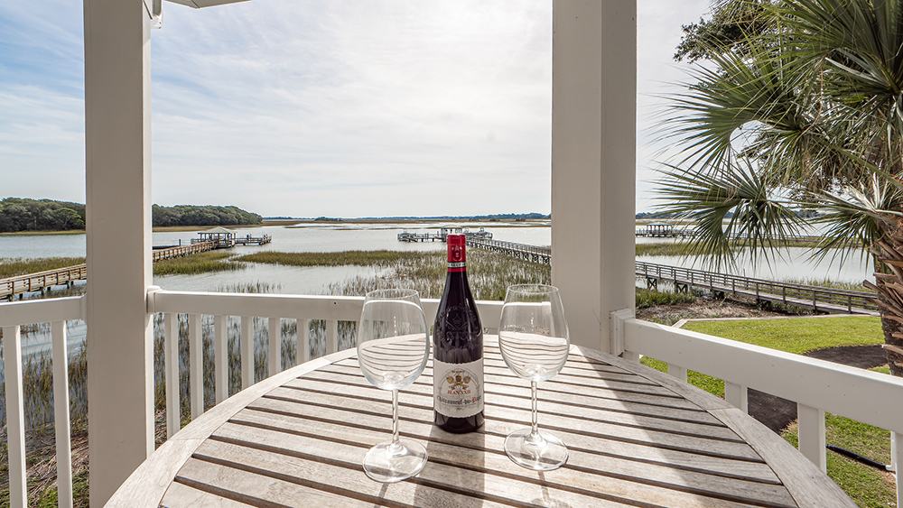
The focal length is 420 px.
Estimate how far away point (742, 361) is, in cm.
84.1
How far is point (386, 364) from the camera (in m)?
0.546
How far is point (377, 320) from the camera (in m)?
0.554
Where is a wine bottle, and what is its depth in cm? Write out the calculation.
Position in the image: (458, 350)
Endpoints: (456, 235), (458, 431)
Span in pixels = sqrt((458 - 456)**2 + (431 - 235)**2) = 196 px
Real span ~ 28.0 cm
Depth = focal length * real span / span in pixels = 420 * 28.0 / 196 = 60.0 cm
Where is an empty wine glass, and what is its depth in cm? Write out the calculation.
Position in the image: (394, 371)
Endpoints: (392, 290), (394, 481)
Span in pixels = sqrt((394 - 392)**2 + (481 - 290)**2) = 191 px
Real span ~ 25.1 cm
Depth = focal length * real span / span in pixels = 420 * 25.1 / 191 = 55.2 cm
